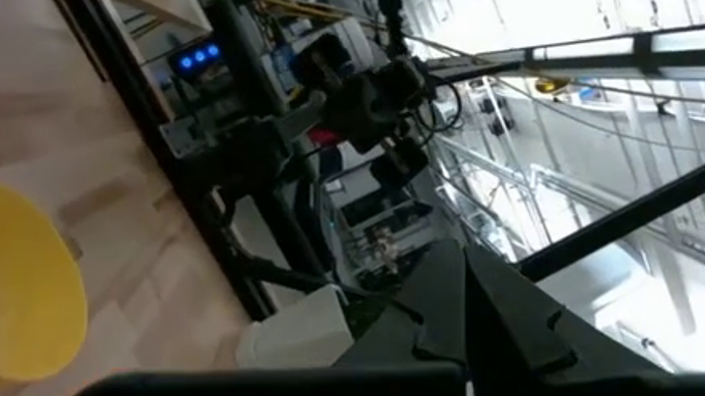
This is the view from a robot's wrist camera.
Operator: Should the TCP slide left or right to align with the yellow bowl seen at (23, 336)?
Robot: left
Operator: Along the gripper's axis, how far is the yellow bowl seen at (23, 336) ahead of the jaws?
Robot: 0.160 meters
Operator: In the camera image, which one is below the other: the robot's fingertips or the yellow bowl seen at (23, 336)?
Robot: the yellow bowl seen at (23, 336)
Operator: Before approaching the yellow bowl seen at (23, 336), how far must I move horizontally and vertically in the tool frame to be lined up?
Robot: left 0.250 meters and down 0.142 meters
